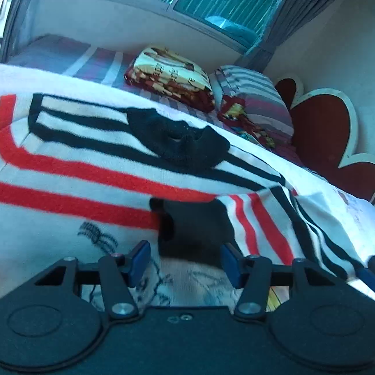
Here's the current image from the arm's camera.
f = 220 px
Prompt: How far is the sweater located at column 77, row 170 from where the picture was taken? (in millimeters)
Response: Somewhere near 158 millimeters.

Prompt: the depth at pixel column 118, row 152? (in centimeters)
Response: 19.5 centimeters, roughly.

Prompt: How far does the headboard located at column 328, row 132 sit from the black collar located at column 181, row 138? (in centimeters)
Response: 134.1 centimeters or so.

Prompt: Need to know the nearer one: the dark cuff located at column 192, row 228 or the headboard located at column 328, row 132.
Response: Looks like the dark cuff.

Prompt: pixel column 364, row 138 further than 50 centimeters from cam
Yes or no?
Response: yes

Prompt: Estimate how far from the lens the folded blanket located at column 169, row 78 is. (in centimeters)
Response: That's 95.5 centimeters.

